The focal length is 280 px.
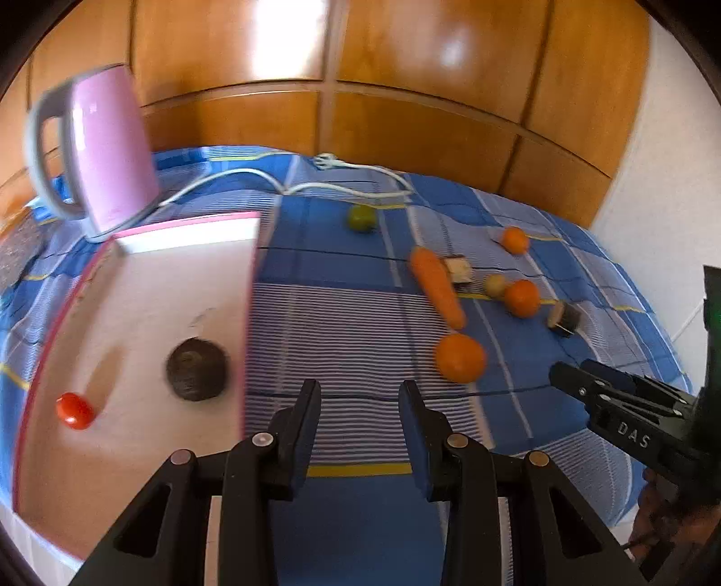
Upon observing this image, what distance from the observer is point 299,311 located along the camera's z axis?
215 mm

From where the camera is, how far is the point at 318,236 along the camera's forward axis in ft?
0.944

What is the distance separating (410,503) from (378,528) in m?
0.023

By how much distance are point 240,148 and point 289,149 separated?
89 mm

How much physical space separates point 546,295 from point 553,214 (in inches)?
14.87

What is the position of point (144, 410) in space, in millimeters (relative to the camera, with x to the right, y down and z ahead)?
(-139, 63, 133)

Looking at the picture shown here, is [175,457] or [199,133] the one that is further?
[199,133]

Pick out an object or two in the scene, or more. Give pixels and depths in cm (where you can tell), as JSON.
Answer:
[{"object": "pink-rimmed tray", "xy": [135, 288], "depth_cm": 20.0}, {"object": "small red tomato", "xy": [75, 410]}, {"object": "dark round fruit", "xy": [197, 368], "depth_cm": 13.9}, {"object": "pink kettle", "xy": [102, 148]}]

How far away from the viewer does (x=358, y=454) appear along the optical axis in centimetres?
14.5

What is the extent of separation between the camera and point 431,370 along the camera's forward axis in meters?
0.193

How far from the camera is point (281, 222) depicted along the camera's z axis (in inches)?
11.53

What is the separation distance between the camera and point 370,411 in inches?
6.48

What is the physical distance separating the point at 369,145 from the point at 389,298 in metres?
0.348

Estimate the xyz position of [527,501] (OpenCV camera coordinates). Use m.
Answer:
(0.045, 0.050, 0.051)

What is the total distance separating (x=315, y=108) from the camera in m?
0.372

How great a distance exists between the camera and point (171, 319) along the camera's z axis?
0.605 feet

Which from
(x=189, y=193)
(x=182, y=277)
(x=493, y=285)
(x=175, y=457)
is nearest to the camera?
(x=175, y=457)

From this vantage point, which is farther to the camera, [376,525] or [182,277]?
[182,277]
